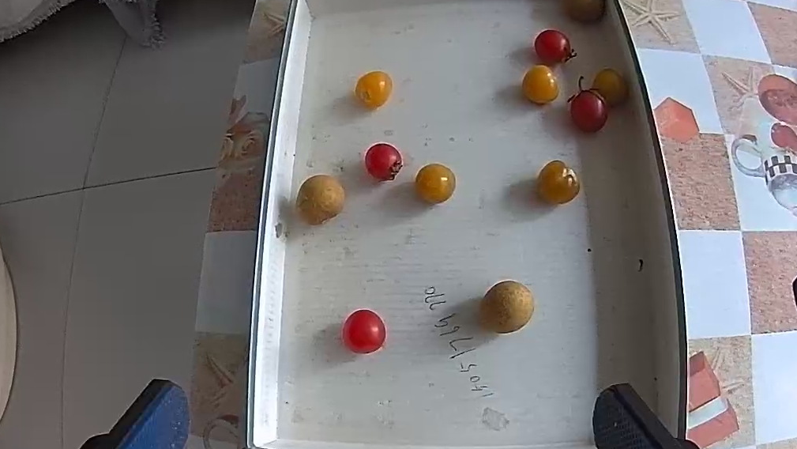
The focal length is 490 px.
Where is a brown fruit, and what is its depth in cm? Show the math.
Location: (505, 307)
Opposite edges: (479, 307), (534, 307)
Span in pixels = 534 - 479 = 55 px
Physical span: about 2.6 cm
Distance from the camera = focal length * physical span / span in pixels = 490 * 2.6 / 55 = 23.2 cm
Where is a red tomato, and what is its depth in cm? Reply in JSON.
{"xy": [364, 330], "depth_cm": 23.4}
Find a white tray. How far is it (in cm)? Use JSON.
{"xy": [653, 146], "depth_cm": 22.5}
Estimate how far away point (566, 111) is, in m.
0.267
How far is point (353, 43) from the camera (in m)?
0.307
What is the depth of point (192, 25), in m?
1.103
